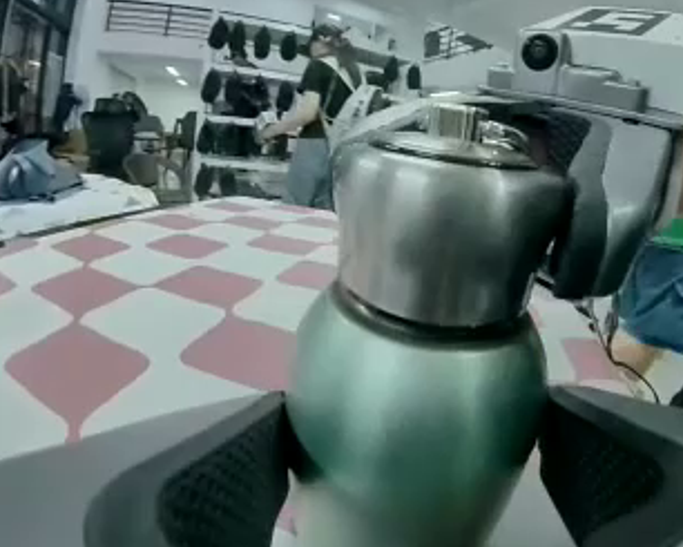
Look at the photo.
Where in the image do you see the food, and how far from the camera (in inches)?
I can't see the food here.
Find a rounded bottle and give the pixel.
416,414
